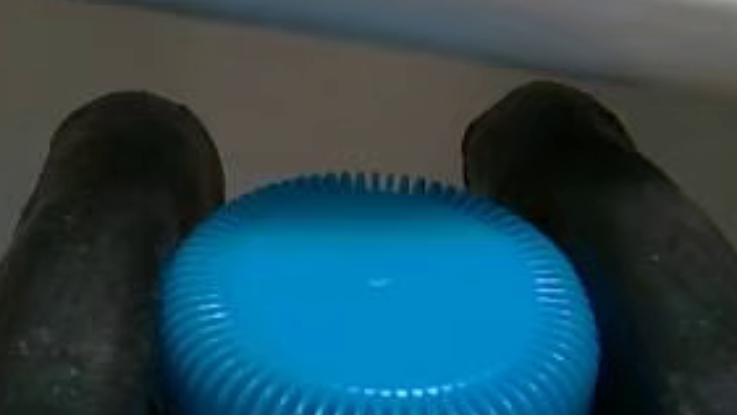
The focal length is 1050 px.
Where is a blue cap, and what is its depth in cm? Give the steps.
Position in the image: (378, 345)
Edges: (163, 396), (591, 396)
Span in the image = 591 - 163 = 428 px
Real span ≈ 2.6 cm
Distance = focal length * real span / span in the image = 1050 * 2.6 / 428 = 6.4 cm
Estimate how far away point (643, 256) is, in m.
0.068
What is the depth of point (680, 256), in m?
0.067
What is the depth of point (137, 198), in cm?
7.4
